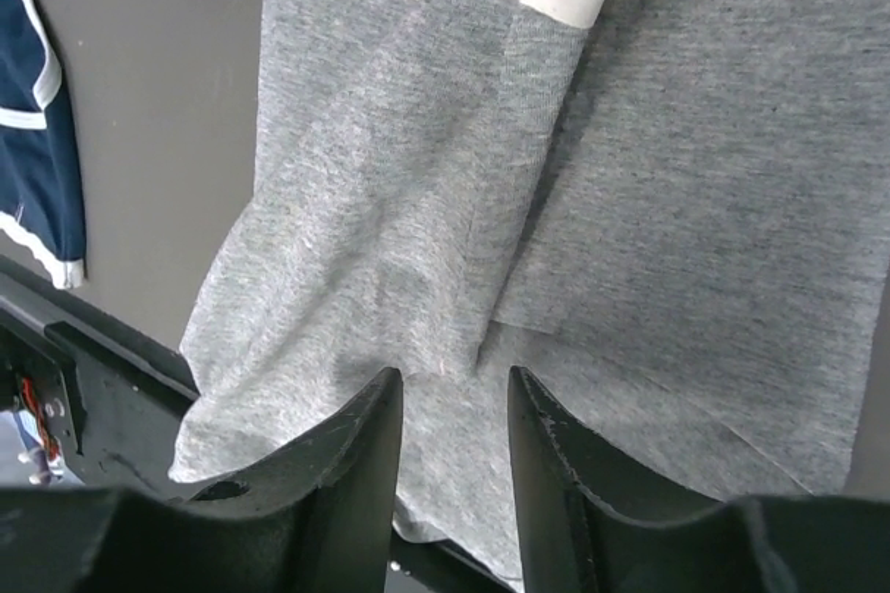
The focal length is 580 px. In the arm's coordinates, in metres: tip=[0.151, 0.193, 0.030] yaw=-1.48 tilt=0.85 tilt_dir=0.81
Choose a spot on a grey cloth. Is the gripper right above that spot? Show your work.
Grey cloth: at (640, 207)
Going straight down, the gripper lands at: (489, 359)
Gap right in the image ~ 0.038 m
Gap up in the image ~ 0.045 m
Image right, in the arm's axes = (cos(yaw), sin(yaw)) = (cos(-1.48), sin(-1.48)) = (0.091, -0.996)
Image up, in the arm's axes = (-sin(yaw), cos(yaw)) = (0.996, 0.091)
Move = gap right * image right + gap up * image up = 0.038 * (0.091, -0.996) + 0.045 * (0.996, 0.091) = (0.048, -0.034) m
Goal = tip + move = (0.151, 0.193) + (0.048, -0.034) = (0.199, 0.159) m
Length of the move = sqrt(0.048**2 + (-0.034)**2) = 0.059 m
Lined up (within 0.02 m)? 0.059 >= 0.02, so no
